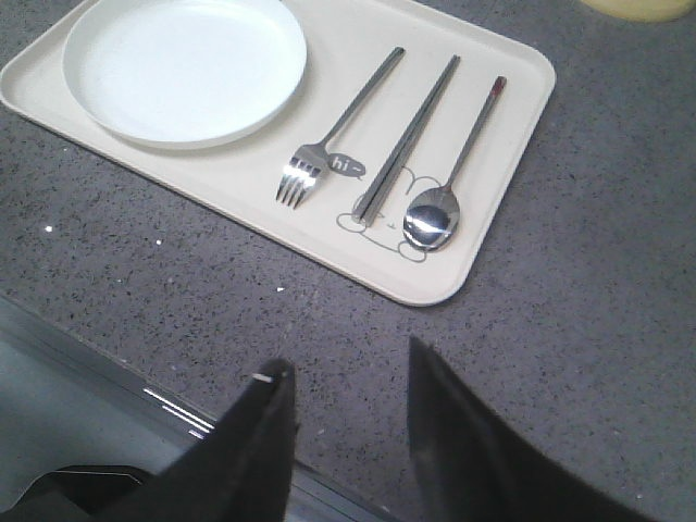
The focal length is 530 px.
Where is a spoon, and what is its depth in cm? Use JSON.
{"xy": [431, 220], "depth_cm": 36.8}
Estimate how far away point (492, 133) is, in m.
0.420
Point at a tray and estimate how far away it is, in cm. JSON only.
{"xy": [233, 178], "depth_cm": 38.2}
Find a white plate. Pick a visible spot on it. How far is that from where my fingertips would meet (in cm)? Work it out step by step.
Where the fingertips would meet: at (358, 395), depth ≈ 11.7 cm
White plate: at (170, 73), depth ≈ 42.3 cm
Ahead = object depth − fingertip depth = 42.3 − 11.7 = 30.6 cm
Right of the fingertips ≈ -14.0 cm
Down from the fingertips ≈ -16.9 cm
Straight-line distance = √(ahead² + right² + down²) = √(30.6² + (-14.0)² + (-16.9)²) = 37.7 cm
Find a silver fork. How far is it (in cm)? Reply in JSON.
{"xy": [308, 162], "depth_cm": 37.7}
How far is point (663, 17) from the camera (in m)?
0.504
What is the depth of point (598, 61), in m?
0.473
